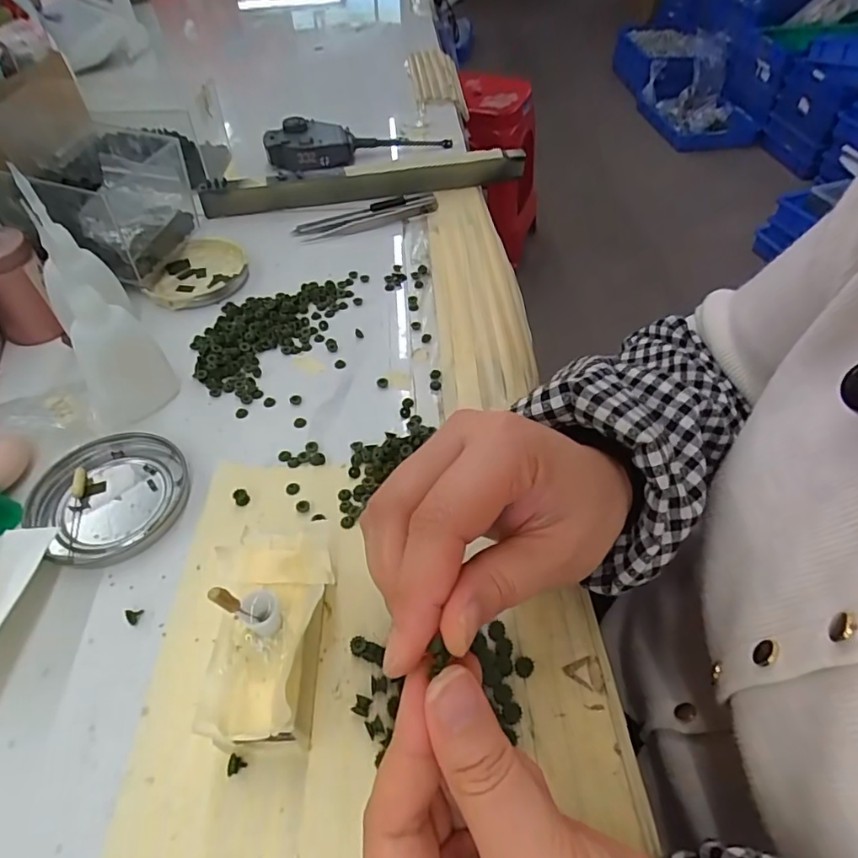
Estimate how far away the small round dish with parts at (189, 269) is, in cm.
41.4
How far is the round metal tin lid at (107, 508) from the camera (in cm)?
28.2
